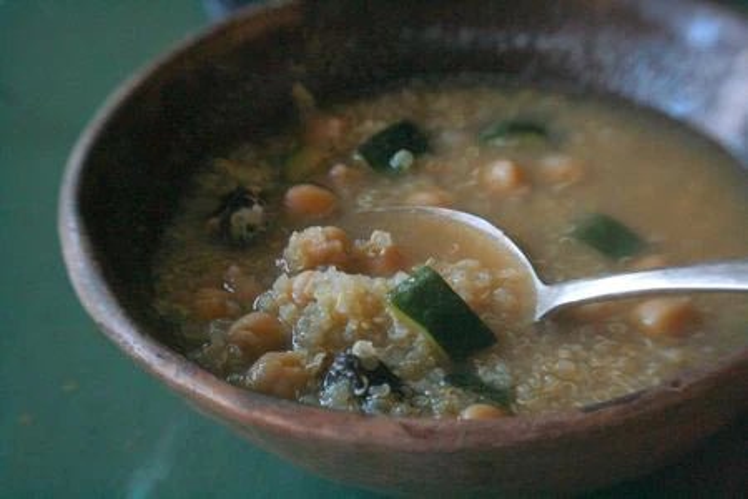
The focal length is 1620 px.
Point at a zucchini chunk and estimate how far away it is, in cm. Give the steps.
Pixel: (441, 315)
Edges: (401, 283), (482, 348)
Span in the image = sqrt((482 - 401)^2 + (348 - 283)^2) = 104 px
Real span: about 1.7 cm
Distance from the camera = focal length * real span / span in the image = 1620 * 1.7 / 104 = 26.5 cm
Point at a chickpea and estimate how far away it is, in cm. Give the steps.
Pixel: (665, 316)
Edges: (632, 318), (697, 315)
Span in the image = sqrt((697 - 632)^2 + (318 - 315)^2) = 65 px
Real span: about 1.1 cm
Distance from the camera = focal length * real span / span in the image = 1620 * 1.1 / 65 = 27.4 cm
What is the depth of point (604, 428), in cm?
22.5
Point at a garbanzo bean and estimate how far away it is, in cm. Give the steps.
Pixel: (318, 248)
Edges: (283, 255), (349, 243)
Span in the image = sqrt((349 - 283)^2 + (255 - 243)^2) = 67 px
Real span: about 1.2 cm
Distance from the camera = focal length * real span / span in the image = 1620 * 1.2 / 67 = 29.0 cm
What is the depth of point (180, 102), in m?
0.317
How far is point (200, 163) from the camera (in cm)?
32.1
